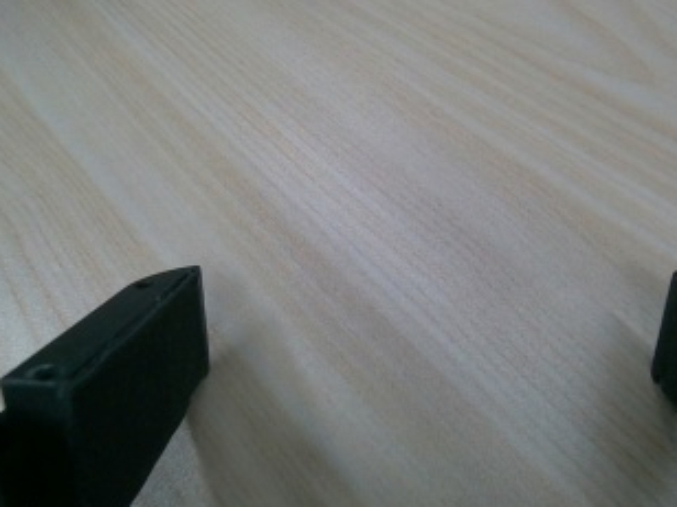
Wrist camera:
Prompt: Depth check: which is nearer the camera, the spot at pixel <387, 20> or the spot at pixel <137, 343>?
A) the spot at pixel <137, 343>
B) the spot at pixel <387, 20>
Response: A

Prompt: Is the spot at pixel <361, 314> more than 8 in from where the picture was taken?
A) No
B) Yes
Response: A

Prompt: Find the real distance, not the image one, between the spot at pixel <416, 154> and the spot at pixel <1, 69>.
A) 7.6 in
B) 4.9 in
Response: B

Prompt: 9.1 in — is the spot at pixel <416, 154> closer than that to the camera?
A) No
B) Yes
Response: B

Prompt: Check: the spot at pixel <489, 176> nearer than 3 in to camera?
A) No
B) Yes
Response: A

